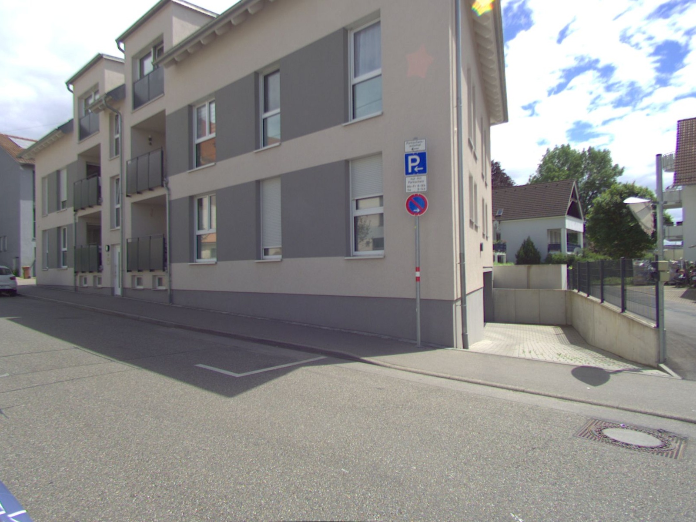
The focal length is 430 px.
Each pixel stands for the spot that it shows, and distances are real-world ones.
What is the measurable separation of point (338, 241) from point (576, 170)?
6605cm

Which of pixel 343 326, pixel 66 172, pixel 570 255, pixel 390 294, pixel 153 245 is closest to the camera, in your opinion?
pixel 390 294

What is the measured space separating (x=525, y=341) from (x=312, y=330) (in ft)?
25.9

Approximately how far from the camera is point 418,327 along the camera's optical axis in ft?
27.8

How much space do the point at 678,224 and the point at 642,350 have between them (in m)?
37.7

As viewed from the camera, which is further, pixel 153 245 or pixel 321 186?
pixel 153 245

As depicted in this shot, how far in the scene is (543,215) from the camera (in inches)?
1974

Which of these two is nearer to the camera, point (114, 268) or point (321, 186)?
point (321, 186)

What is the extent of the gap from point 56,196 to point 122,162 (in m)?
8.16

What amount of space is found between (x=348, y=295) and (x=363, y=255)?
3.05 ft

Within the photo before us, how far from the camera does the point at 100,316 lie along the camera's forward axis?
13.3m

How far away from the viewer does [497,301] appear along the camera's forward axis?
64.9 feet

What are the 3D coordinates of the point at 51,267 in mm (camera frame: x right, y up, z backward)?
(-15911, -346, -22473)

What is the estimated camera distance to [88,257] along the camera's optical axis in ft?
61.5

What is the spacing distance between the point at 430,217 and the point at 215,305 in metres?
7.51

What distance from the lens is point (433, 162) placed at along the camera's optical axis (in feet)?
27.0

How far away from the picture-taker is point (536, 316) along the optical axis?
62.1ft

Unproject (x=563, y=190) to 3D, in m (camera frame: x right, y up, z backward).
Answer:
(24.65, 7.85, -51.17)

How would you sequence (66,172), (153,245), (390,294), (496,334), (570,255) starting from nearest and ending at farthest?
(390,294) < (153,245) < (496,334) < (66,172) < (570,255)

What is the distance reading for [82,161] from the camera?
20.3m

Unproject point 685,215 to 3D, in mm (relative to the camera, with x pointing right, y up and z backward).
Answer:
(25224, 3355, -33810)

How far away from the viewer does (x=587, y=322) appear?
14000 mm

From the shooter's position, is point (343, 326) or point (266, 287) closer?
point (343, 326)
